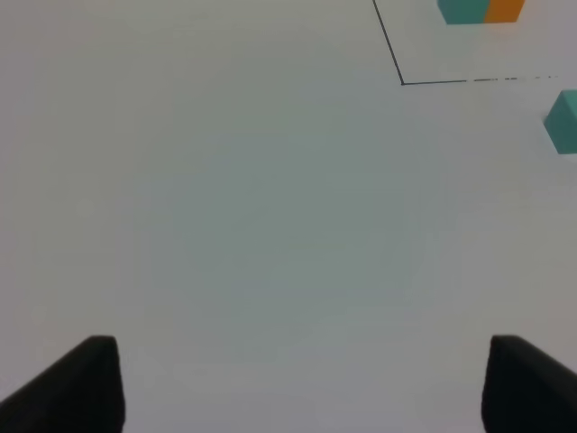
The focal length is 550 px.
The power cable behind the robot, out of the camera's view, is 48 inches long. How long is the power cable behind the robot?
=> 48 inches
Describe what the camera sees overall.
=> The view is mostly a plain, pale grey surface. Teal and orange blocks are partly visible near the top right, beside thin dark lines on the surface, and another teal block is cut off at the right edge. Two dark gripper fingertips show in the bottom corners.
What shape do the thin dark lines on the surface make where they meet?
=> A corner, like an angle
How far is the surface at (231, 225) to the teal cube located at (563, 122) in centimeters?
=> About 30.7 centimetres.
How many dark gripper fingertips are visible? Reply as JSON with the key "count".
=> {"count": 2}
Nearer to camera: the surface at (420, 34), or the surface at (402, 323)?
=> The surface at (402, 323).
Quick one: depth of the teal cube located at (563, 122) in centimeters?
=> About 48.7 centimetres.
